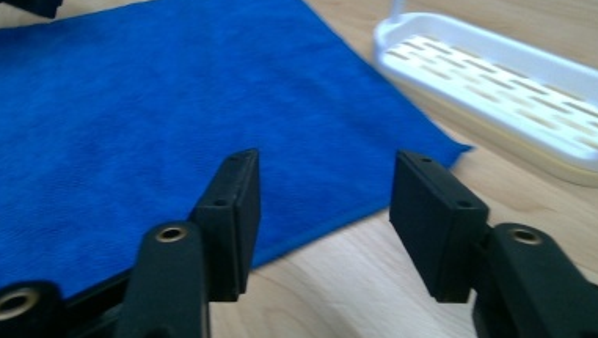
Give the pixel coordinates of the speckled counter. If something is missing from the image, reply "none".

none

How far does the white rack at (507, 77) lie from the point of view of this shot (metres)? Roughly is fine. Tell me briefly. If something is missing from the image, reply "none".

About 0.21 metres from the camera.

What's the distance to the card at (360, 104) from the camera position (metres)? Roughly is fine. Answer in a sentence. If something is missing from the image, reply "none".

none

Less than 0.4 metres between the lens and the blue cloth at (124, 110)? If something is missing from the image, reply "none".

Yes.

